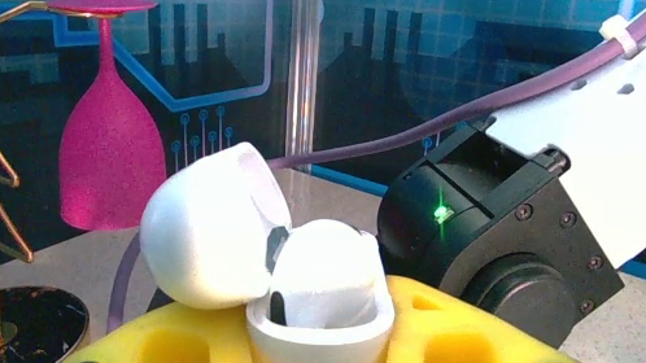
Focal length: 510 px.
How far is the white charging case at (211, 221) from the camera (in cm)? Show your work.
Real size ~ 2.0 cm
Edge pixels: (184, 167), (250, 299)
Size in pixels = sqrt((250 - 184)**2 + (299 - 167)**2) = 148 px
Distance from the camera = focal length * real size / size in pixels = 510 * 2.0 / 148 = 6.9 cm
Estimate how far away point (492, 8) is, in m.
0.74
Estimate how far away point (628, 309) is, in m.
0.56
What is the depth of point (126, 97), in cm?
38.6
